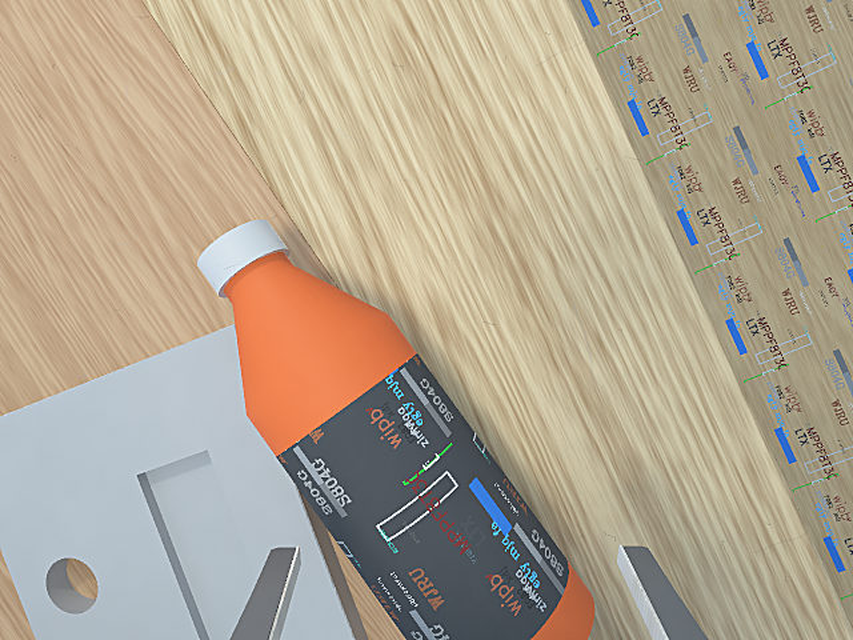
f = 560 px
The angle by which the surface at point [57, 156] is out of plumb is 90 degrees.
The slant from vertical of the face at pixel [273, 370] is 63 degrees.
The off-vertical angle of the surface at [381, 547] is 75 degrees.
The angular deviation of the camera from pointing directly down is 9 degrees.
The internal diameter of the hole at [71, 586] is 26 mm.
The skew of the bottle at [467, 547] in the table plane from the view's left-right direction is 54 degrees.
